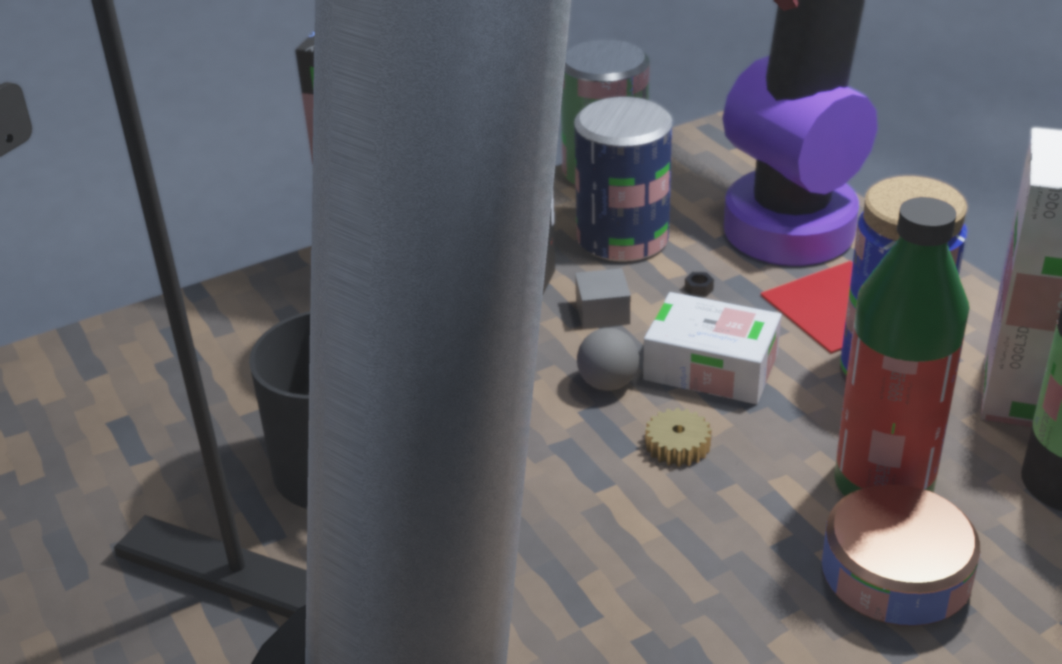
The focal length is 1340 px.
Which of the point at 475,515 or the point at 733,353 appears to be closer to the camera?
the point at 475,515

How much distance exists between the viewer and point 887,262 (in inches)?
29.20

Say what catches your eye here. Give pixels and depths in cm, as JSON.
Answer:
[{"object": "box", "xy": [712, 347], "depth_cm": 89.5}, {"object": "ball", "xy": [607, 358], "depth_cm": 89.3}]

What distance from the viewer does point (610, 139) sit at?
985 mm

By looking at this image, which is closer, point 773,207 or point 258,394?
point 258,394

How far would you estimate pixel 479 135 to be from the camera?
1.265 feet

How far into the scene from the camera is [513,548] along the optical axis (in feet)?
1.56

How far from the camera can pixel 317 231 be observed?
0.42 m

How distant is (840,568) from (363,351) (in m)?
0.42

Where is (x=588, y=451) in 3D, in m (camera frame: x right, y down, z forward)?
(0.038, 0.078, 0.871)

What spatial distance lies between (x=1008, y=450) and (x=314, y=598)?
1.770 feet

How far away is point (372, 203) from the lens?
1.296 ft

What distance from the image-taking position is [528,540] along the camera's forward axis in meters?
0.81

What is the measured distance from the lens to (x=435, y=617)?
0.46 meters

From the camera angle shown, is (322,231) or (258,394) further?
(258,394)

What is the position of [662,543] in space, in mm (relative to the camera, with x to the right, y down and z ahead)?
(79, 127, 803)

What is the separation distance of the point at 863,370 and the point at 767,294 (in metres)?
0.24

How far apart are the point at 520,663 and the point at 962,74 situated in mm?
2929
